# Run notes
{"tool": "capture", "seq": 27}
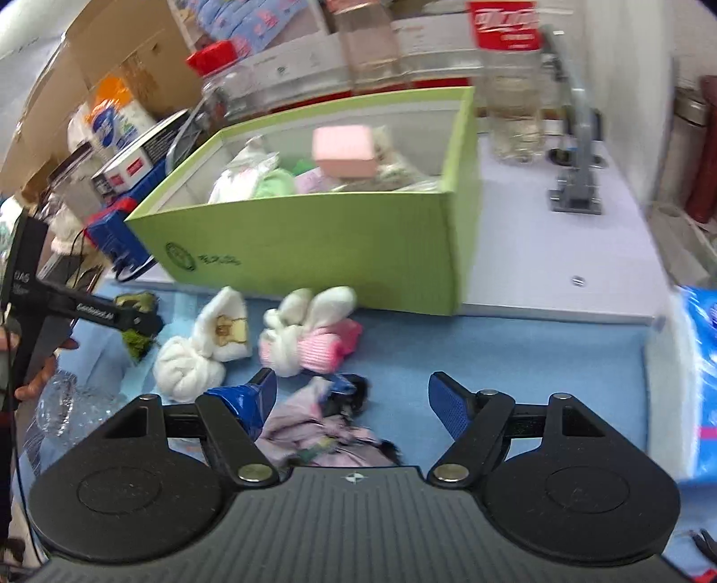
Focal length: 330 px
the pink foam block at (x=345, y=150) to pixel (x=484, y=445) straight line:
20 centimeters
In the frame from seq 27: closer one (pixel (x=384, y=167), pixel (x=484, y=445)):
pixel (x=484, y=445)
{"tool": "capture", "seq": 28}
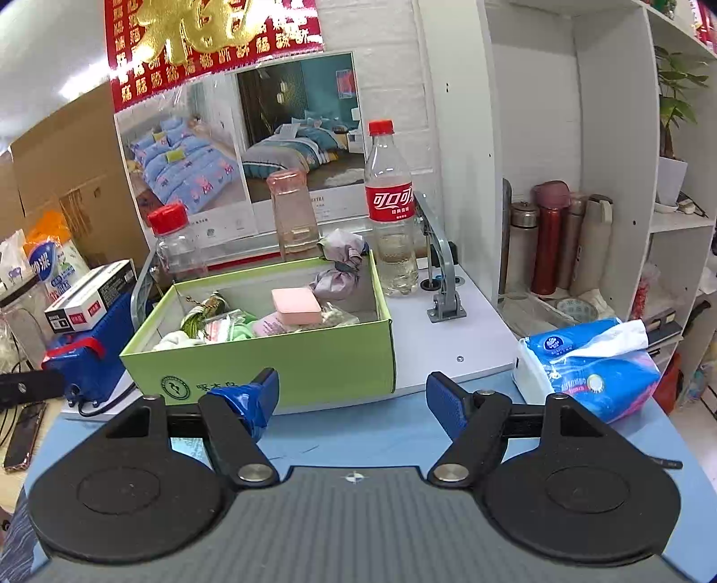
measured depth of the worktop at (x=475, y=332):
39 centimeters
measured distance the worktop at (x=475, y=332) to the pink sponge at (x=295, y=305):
22 centimeters
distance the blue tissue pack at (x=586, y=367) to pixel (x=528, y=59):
54 centimeters
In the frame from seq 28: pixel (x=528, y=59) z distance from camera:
44 centimeters
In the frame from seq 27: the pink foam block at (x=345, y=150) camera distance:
21 centimeters
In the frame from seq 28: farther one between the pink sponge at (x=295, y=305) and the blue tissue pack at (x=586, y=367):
the pink sponge
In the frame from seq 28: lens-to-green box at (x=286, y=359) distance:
29 centimeters
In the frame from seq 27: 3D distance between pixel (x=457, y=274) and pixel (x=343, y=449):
11 centimeters
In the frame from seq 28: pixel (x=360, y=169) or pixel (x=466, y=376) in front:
pixel (x=466, y=376)
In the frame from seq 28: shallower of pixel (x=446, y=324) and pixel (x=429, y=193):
pixel (x=446, y=324)
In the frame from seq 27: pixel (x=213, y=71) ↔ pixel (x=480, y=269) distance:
35 centimeters
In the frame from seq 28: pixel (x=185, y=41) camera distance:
37 centimeters
